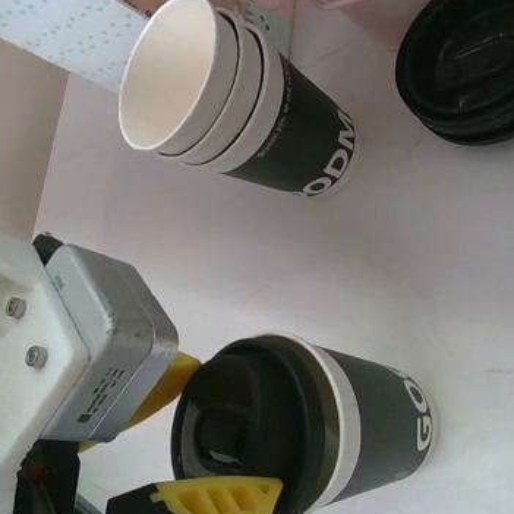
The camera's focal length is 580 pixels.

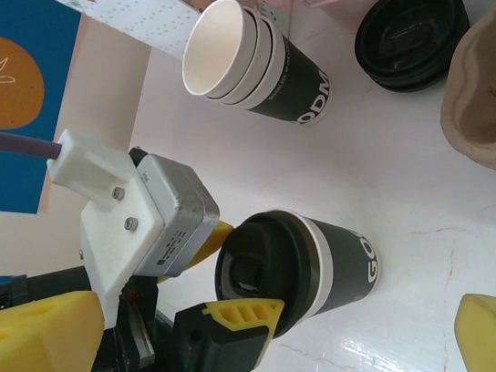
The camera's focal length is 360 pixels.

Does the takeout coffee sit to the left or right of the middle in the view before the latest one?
right
